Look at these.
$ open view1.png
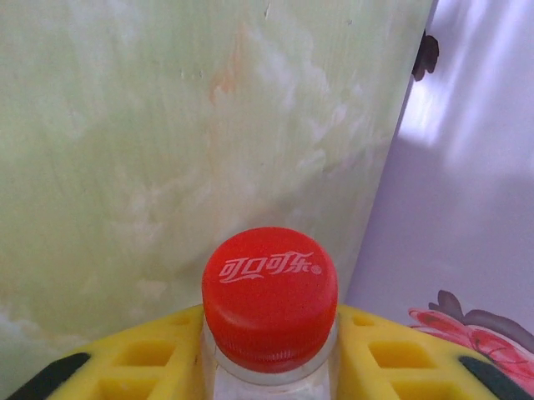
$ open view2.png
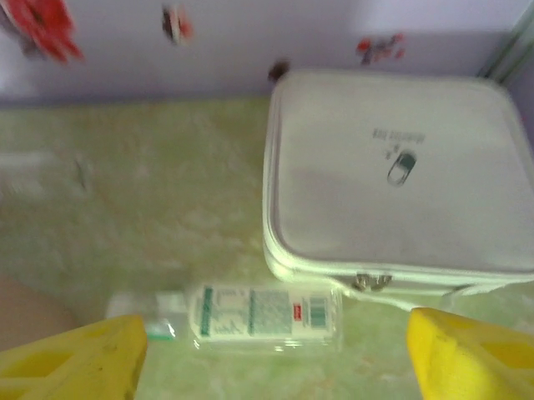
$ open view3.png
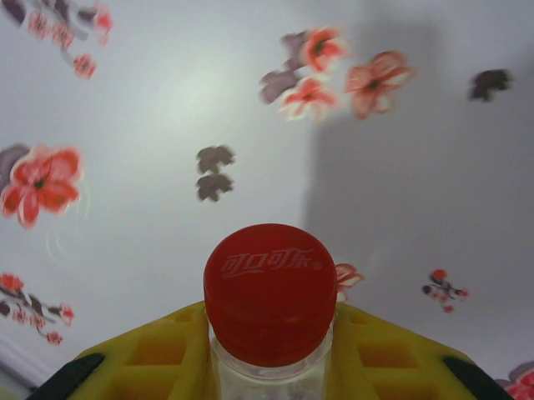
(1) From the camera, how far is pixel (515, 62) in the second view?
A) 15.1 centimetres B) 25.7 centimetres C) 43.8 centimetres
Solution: C
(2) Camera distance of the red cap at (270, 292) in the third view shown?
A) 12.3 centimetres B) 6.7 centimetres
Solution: B
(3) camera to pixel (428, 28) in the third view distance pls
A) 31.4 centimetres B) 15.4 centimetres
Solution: A
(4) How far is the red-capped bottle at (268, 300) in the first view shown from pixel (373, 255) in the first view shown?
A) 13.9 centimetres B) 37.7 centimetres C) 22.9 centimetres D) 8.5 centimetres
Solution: C
